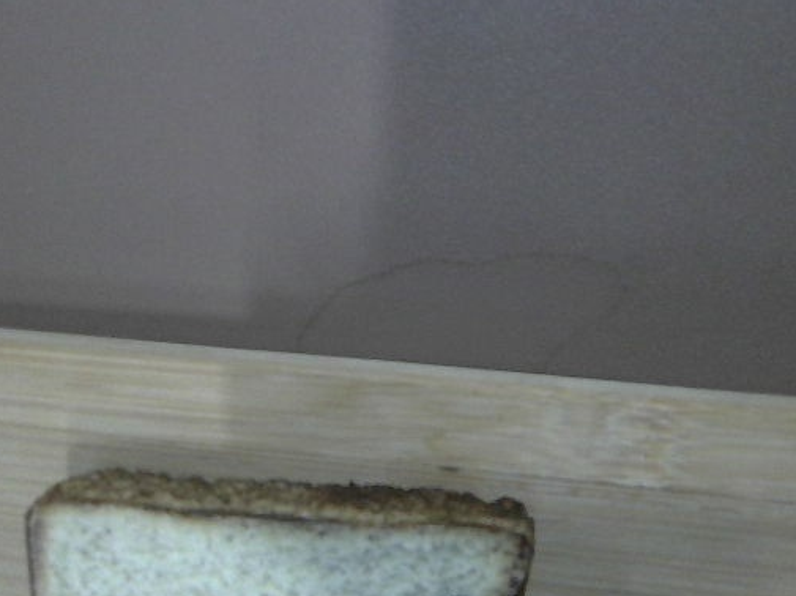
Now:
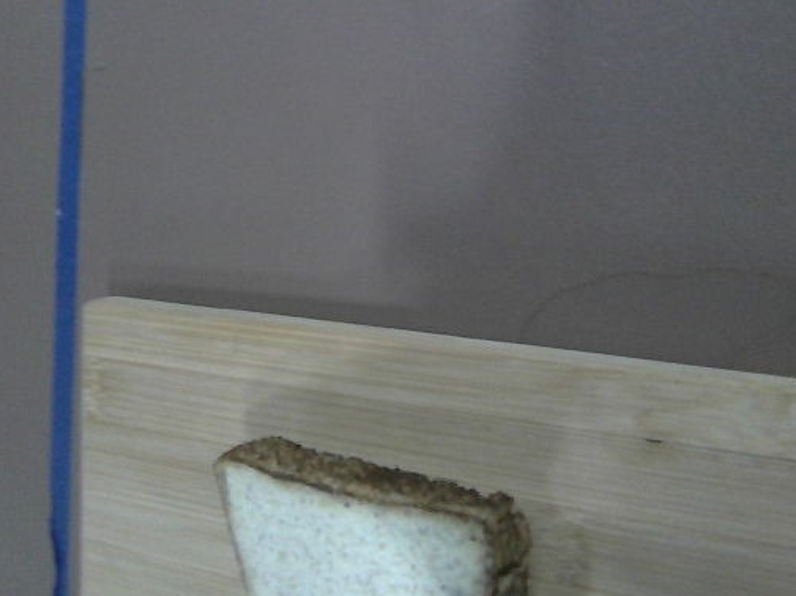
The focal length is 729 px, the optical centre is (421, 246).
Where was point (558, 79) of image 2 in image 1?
[335, 21]
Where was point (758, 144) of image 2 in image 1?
[570, 100]
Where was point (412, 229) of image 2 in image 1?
[161, 211]
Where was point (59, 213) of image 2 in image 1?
out of view
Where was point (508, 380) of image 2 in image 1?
[272, 400]
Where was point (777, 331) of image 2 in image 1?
[596, 326]
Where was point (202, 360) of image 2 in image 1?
out of view
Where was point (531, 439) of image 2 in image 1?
[302, 473]
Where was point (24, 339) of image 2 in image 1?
out of view
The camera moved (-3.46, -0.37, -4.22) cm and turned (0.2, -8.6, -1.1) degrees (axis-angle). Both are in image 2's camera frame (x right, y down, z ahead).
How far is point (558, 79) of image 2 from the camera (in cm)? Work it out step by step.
Same point in image 1: (335, 21)
Lens distortion: small
With the camera's turn undone = (335, 21) rotated by (-0.2, 8.6, 1.1) degrees = (449, 25)
Disparity in x = 449 - 558 = -109 px
Pixels from centre = 449 - 421 = 28 px
Depth = (focal length × move right - pixels from centre × move ahead) / disparity = (729 × (-3.46) - 28 × (-4.22)) / (-109) = (-2522.34 - (-118.16)) / (-109) = -2404.18 / (-109) = 22.1 cm
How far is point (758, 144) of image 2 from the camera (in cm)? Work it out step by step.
Same point in image 1: (570, 100)
Lens distortion: small
With the camera's turn undone = (570, 100) rotated by (-0.2, 8.6, 1.1) degrees = (691, 100)
Disparity in x = 691 - 758 = -67 px
Pixels from centre = 691 - 421 = 270 px
Depth = (focal length × move right - pixels from centre × move ahead) / disparity = (729 × (-3.46) - 270 × (-4.22)) / (-67) = (-2522.34 - (-1139.4)) / (-67) = -1382.94 / (-67) = 20.6 cm
